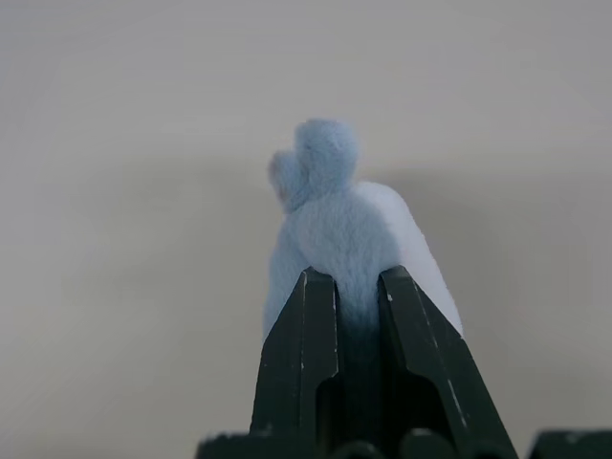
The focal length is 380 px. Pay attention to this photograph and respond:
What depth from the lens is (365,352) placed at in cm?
7.5

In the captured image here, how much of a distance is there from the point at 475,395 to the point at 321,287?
33mm

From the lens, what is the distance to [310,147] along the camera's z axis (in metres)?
0.096

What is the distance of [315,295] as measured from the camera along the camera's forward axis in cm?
7.5

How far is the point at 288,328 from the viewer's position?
6.8 centimetres

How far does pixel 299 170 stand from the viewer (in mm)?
97

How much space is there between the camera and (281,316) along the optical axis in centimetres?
7.1

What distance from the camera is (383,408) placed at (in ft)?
0.234

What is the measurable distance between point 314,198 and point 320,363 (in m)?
0.045

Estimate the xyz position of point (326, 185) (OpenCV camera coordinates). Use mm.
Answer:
(6, -11, 94)

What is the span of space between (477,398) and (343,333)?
0.026m

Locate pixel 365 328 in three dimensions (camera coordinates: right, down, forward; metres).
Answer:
(0.013, 0.020, 0.076)

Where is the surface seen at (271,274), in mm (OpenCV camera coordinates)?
(-8, 12, 102)

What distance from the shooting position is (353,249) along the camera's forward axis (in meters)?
0.082

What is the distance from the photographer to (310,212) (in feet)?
0.299
